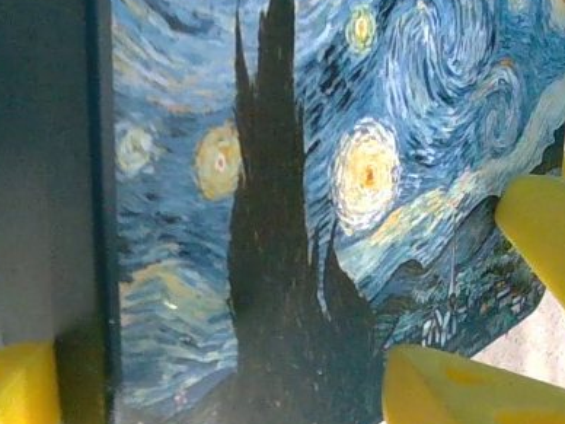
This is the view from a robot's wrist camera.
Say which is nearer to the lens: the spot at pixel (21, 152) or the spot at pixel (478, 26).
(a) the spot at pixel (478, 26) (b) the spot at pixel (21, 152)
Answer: (b) the spot at pixel (21, 152)
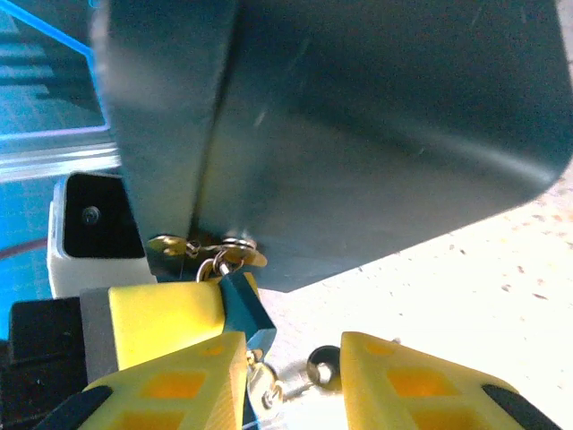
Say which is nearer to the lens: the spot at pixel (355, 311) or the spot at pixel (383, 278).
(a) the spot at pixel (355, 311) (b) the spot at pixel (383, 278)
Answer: (b) the spot at pixel (383, 278)
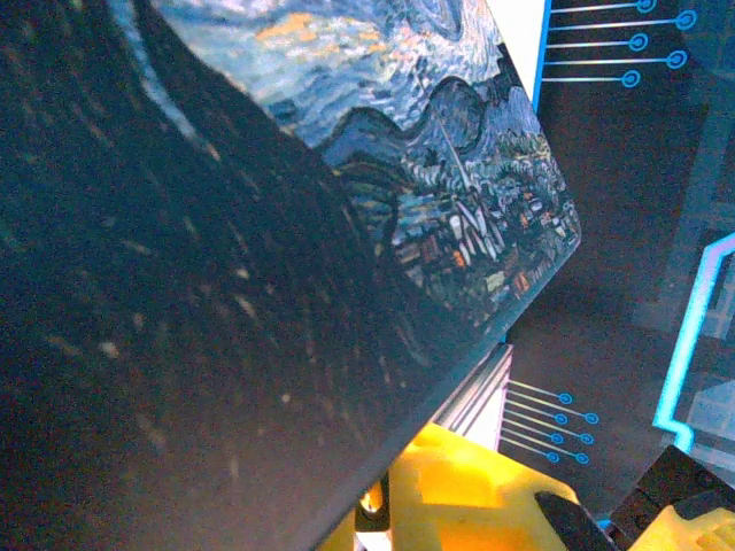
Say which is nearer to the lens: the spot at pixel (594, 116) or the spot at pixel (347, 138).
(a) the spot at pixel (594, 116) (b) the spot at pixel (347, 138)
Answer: (b) the spot at pixel (347, 138)
